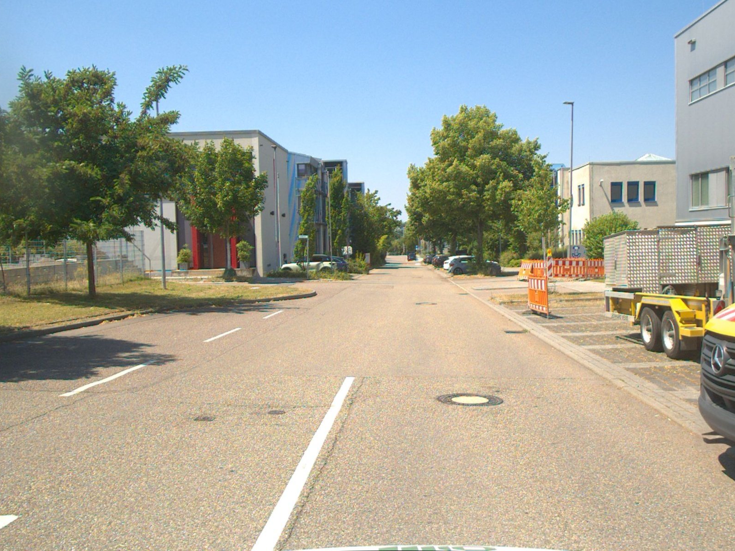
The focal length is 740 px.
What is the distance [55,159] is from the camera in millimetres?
21574

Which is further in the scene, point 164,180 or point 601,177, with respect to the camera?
point 601,177

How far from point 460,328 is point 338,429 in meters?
10.7

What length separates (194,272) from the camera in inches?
2001

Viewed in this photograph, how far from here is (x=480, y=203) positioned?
50778 millimetres

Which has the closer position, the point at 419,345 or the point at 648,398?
the point at 648,398

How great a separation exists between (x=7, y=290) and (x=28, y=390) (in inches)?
588

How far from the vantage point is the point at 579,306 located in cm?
2287

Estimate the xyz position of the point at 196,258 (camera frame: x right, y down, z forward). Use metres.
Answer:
(-11.78, -1.11, 51.67)

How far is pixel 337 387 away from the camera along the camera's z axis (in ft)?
30.9

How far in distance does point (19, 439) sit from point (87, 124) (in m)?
17.0

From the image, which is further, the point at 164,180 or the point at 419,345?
the point at 164,180

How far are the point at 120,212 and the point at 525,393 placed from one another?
1607 cm

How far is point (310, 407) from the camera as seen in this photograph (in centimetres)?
826

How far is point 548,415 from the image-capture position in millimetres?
7734

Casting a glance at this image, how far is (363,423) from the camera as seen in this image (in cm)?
741

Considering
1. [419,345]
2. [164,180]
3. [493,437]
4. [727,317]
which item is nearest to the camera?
[727,317]

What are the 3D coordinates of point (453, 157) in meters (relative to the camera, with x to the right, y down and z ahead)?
(6.02, -7.86, 51.52)

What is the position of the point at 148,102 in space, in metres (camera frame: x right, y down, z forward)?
(-6.83, -5.16, 23.42)

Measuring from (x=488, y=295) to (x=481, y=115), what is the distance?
2434 centimetres

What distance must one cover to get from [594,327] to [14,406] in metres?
12.4

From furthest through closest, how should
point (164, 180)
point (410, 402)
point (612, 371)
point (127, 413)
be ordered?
point (164, 180) > point (612, 371) > point (410, 402) > point (127, 413)

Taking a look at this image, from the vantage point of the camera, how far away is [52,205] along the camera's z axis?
71.3 ft
